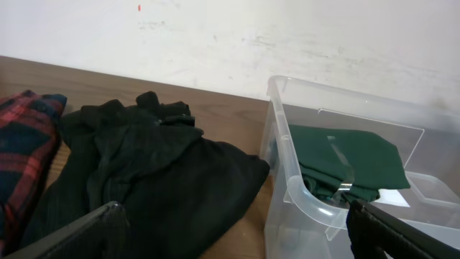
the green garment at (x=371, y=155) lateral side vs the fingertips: right
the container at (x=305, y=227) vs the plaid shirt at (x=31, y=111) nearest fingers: the container
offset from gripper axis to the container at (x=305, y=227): right by 0.059 m / down by 0.077 m
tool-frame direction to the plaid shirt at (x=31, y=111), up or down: down
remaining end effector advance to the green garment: 0.219 m
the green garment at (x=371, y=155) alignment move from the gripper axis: right by 0.206 m / down by 0.110 m
